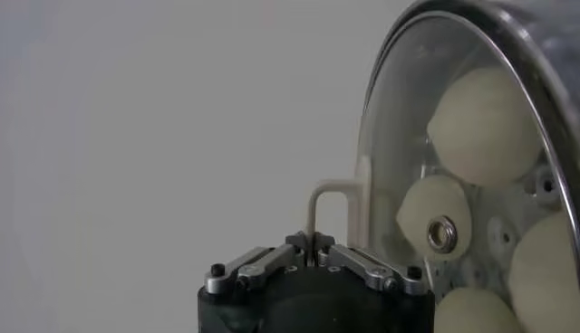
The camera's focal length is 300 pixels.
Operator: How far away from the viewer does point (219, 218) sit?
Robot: That's 51.6 cm.
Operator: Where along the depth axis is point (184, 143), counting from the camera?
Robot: Somewhere near 51.3 cm.
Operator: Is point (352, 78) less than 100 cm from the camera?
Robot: yes
